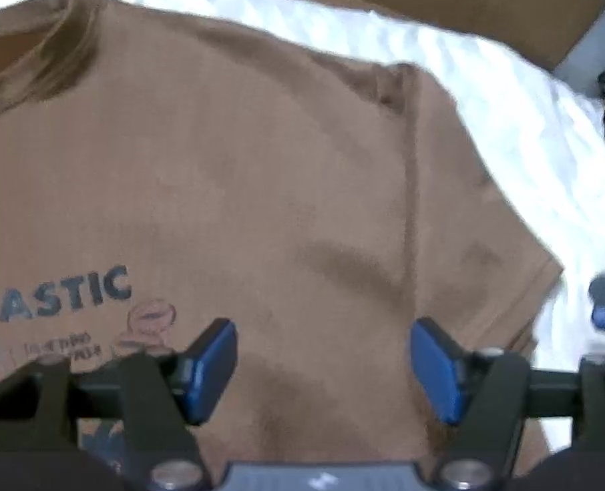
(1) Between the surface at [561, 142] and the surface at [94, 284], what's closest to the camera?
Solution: surface at [94, 284]
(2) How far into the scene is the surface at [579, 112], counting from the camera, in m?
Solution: 0.416
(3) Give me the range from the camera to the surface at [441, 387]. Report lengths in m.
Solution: 0.113
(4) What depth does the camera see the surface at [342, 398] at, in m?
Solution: 0.202
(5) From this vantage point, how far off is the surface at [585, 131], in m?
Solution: 0.402
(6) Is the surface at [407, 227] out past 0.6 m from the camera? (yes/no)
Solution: No.
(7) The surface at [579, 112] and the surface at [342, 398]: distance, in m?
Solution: 0.385
